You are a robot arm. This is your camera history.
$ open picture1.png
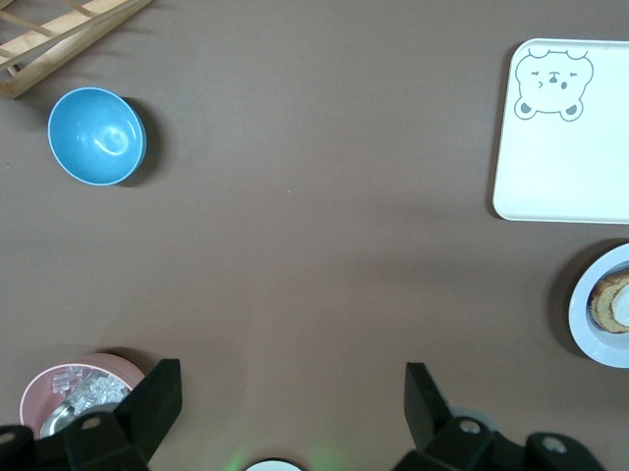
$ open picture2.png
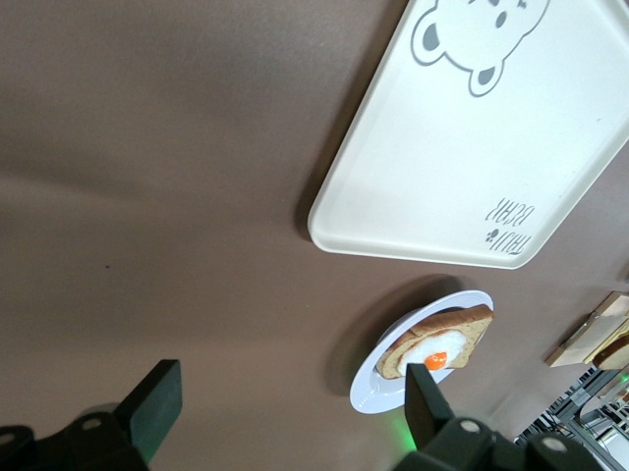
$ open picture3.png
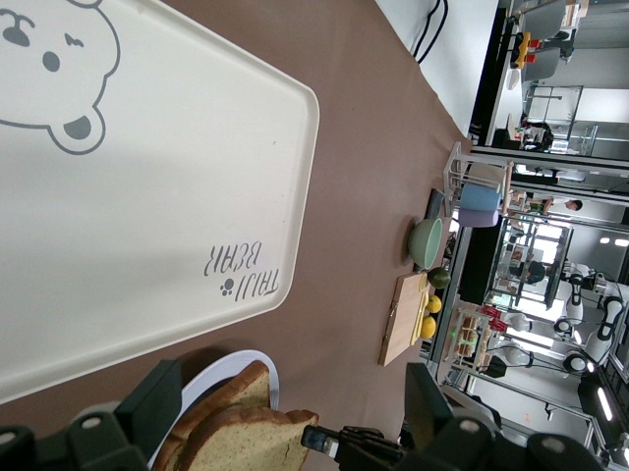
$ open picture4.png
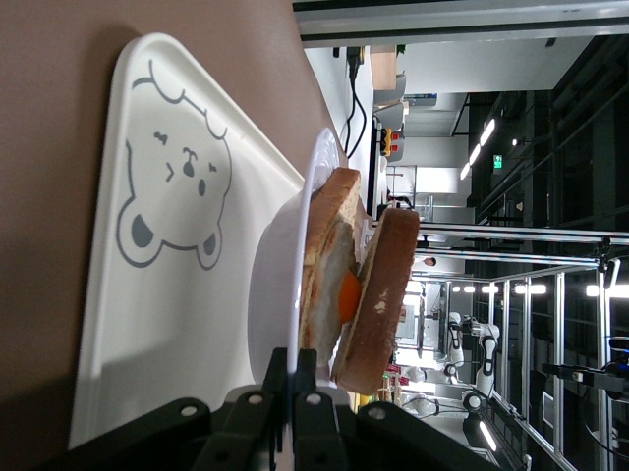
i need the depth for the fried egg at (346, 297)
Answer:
It's roughly 18.6 cm from the lens.
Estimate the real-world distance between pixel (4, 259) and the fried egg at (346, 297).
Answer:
Around 13.4 cm.
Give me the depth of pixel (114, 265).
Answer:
Maybe 16.7 cm.
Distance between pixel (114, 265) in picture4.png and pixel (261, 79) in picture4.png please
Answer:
23.0 cm or so.
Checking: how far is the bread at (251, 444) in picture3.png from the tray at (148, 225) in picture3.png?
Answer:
Around 25.5 cm, point to point.
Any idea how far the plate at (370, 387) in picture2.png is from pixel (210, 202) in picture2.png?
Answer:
About 33.5 cm.
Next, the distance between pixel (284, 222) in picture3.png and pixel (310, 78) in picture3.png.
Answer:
17.3 cm
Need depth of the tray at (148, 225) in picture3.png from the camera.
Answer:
Maybe 30.1 cm.
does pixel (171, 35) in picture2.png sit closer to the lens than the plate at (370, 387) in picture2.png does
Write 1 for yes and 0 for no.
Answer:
1
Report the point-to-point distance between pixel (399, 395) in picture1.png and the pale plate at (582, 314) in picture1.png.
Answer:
The distance is about 33.2 cm.
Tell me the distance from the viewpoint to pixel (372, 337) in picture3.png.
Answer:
It's about 88.5 cm away.
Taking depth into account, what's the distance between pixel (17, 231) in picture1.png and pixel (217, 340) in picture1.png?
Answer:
37.0 cm
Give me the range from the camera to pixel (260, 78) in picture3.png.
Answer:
About 37.2 cm from the camera.
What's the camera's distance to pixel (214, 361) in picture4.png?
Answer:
That's 26.7 cm.
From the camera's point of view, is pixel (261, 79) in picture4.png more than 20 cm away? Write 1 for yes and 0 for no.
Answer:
1
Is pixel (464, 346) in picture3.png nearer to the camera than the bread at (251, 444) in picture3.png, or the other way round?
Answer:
Should be the bread at (251, 444) in picture3.png.
